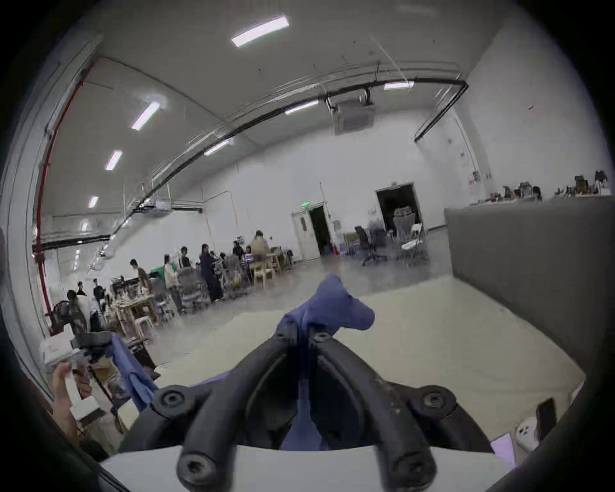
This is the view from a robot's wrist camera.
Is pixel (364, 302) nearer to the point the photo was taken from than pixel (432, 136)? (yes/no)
yes
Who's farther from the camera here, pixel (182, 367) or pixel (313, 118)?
I think pixel (313, 118).
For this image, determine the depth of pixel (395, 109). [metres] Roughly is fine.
5.6 m or so.
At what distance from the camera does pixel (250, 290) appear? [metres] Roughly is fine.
5.0 m, roughly.
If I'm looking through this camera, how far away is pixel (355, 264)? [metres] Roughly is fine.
Roughly 4.9 m from the viewpoint.
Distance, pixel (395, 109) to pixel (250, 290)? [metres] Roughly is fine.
Looks like 8.8 m.
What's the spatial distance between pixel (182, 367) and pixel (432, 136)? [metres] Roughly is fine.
About 9.4 m apart.
